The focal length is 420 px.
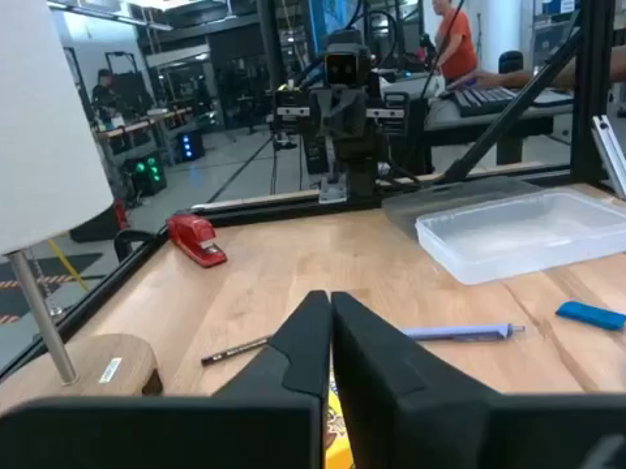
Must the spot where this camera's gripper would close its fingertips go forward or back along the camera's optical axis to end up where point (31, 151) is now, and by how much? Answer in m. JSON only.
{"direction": "forward", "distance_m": 0.135}

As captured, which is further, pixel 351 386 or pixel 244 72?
pixel 244 72

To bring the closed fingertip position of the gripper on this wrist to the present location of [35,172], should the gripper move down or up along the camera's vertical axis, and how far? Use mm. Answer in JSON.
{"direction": "up", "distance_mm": 58}

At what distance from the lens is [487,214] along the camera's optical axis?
0.573 meters

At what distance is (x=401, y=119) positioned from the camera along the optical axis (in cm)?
56.1

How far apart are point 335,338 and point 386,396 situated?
1.09 inches

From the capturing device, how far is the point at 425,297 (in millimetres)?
449

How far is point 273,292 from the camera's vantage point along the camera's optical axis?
510 mm

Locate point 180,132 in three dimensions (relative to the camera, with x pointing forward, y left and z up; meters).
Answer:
(4.754, 1.514, 1.168)

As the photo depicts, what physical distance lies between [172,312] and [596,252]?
484mm

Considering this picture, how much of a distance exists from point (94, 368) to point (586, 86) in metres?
0.755

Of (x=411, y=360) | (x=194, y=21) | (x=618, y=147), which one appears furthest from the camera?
(x=194, y=21)

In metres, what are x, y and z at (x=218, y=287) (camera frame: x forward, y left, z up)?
(0.543, 0.123, -0.069)

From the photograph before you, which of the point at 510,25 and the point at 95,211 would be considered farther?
the point at 510,25

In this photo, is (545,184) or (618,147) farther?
(545,184)

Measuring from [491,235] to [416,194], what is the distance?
0.171 meters

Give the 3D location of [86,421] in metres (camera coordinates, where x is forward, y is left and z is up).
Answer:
(0.035, 0.019, -0.016)

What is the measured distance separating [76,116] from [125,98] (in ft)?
14.605

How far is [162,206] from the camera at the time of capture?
3721 millimetres

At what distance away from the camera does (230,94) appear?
4.732 meters

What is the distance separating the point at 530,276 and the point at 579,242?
0.065 metres

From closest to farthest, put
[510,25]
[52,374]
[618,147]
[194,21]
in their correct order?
1. [52,374]
2. [618,147]
3. [510,25]
4. [194,21]

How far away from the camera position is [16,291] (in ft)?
9.385

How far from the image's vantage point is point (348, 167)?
2.453ft

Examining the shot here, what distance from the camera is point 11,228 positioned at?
23.5 cm

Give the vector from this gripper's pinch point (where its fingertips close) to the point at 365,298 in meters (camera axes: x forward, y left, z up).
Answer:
(0.356, -0.053, -0.051)

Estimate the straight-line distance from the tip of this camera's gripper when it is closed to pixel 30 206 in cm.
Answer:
22.2
